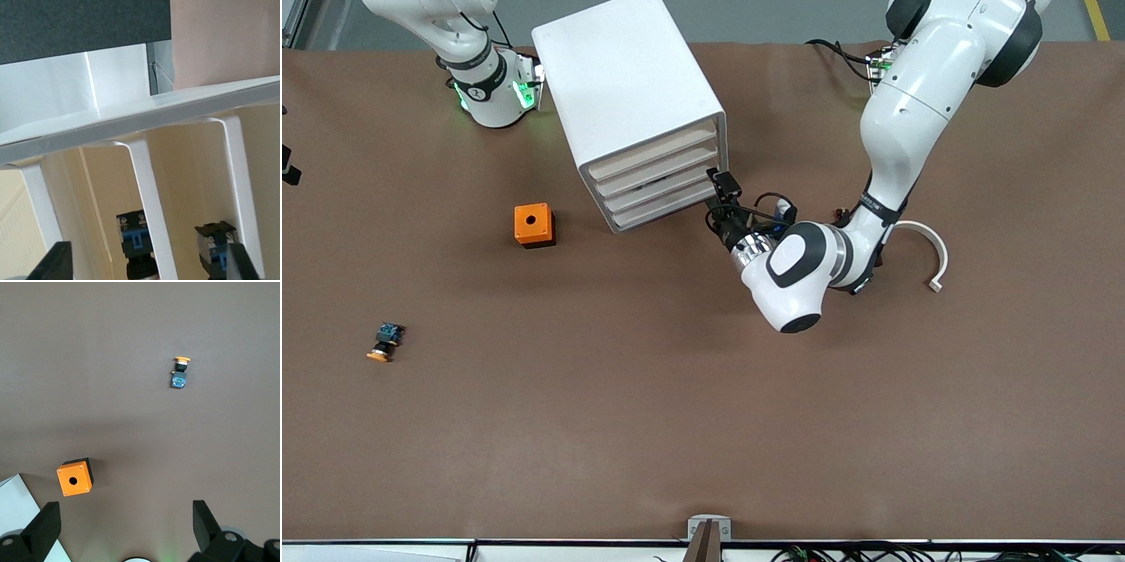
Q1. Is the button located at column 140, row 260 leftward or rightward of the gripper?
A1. Left

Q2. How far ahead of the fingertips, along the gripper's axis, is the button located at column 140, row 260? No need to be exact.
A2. 0.13 m

